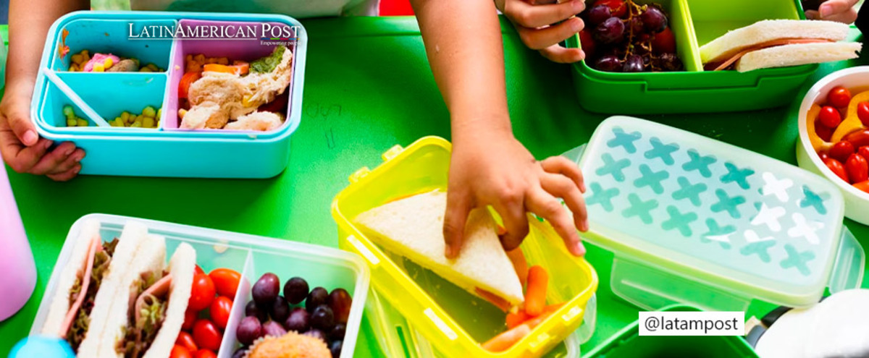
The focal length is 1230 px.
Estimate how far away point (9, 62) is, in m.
0.904
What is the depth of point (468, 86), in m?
0.871
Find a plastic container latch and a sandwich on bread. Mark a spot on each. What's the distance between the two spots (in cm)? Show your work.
Plastic container latch: pixel (847, 264), depth ≈ 87.7 cm
Sandwich on bread: pixel (429, 245), depth ≈ 82.1 cm
Gap in the image plane ≈ 29.9 cm
Depth gap = 87.7 - 82.1 = 5.6 cm
Distance = √(gap in the image plane² + depth gap²) = √(29.9² + 5.6²) = 30.4 cm
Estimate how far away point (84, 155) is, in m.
0.864
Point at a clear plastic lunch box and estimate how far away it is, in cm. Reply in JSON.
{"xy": [712, 220], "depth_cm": 85.2}
